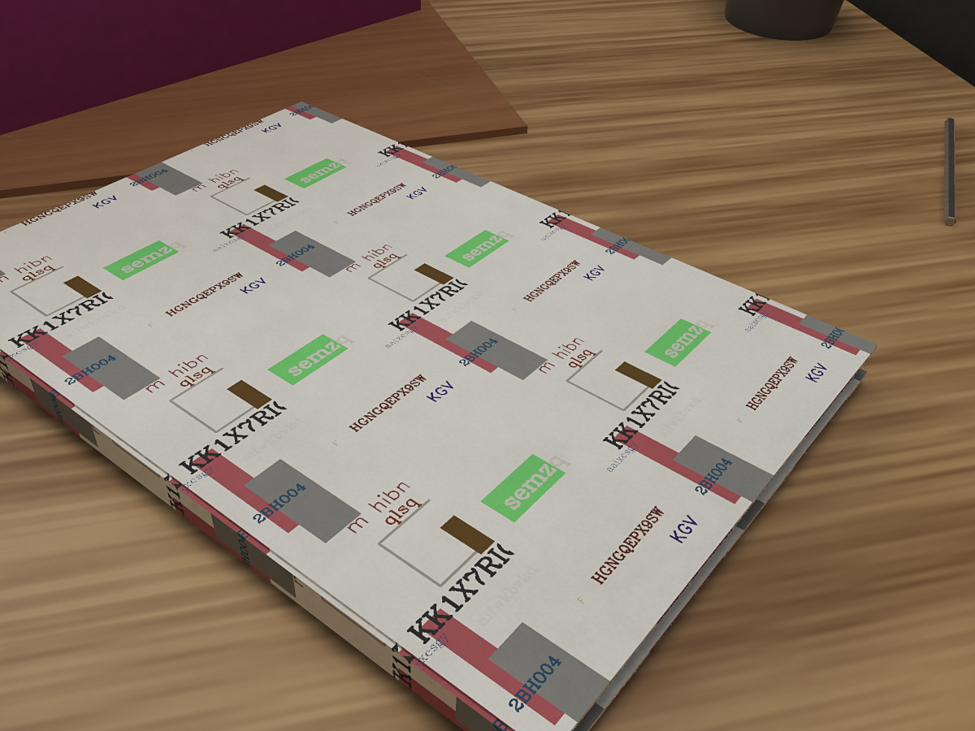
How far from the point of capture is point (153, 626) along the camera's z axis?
0.20m

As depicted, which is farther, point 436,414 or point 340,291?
point 340,291

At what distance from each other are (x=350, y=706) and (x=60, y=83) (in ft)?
0.88

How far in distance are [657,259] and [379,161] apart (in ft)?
0.33

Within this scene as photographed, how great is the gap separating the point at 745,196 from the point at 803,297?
59 millimetres

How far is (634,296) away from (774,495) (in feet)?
0.22

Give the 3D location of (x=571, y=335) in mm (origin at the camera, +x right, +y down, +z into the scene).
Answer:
(22, -8, 252)

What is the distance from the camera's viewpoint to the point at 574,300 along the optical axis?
26.4cm

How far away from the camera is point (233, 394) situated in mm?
230

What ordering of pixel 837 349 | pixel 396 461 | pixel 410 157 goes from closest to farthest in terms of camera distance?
1. pixel 396 461
2. pixel 837 349
3. pixel 410 157

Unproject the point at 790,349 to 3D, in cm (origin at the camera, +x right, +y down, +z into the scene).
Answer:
(7.8, -0.4, 25.1)

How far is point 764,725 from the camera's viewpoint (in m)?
0.18

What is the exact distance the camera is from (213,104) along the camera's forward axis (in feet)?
1.22

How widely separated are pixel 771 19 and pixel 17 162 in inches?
12.68

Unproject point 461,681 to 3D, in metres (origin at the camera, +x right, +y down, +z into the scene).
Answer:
(-0.005, 0.056, 0.174)

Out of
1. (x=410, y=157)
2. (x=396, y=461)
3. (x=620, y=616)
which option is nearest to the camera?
(x=620, y=616)

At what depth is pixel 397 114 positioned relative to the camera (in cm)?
37.0

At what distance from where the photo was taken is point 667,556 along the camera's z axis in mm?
197

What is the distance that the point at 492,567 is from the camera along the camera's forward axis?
0.19 m

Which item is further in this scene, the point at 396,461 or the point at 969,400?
the point at 969,400

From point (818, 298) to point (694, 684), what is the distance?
0.14m

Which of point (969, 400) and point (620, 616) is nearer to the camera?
point (620, 616)

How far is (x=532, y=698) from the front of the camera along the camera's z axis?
172 millimetres
